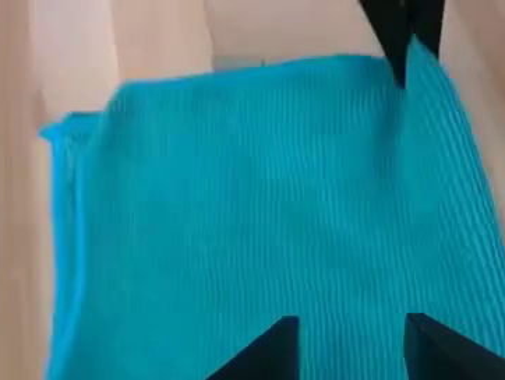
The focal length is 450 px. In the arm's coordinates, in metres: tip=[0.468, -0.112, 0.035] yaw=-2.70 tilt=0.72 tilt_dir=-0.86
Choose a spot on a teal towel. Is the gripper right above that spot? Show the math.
Teal towel: pixel (271, 193)
Going straight down, the gripper lands at: (359, 345)
Error right in the image ≈ -0.025 m
Error up in the image ≈ 0.048 m
Image right, in the arm's axes = (cos(yaw), sin(yaw)) = (cos(-2.70), sin(-2.70)) = (-0.904, -0.427)
Image up, in the arm's axes = (-sin(yaw), cos(yaw)) = (0.427, -0.904)
Move = error right × image right + error up × image up = -0.025 × (-0.904, -0.427) + 0.048 × (0.427, -0.904) = (0.043, -0.033) m
New position = tip + move = (0.468, -0.112) + (0.043, -0.033) = (0.511, -0.145) m
Length of the move = √(0.043² + (-0.033)²) = 0.054 m
Lined up (within 0.02 m)? 0.054 ≥ 0.02, so no
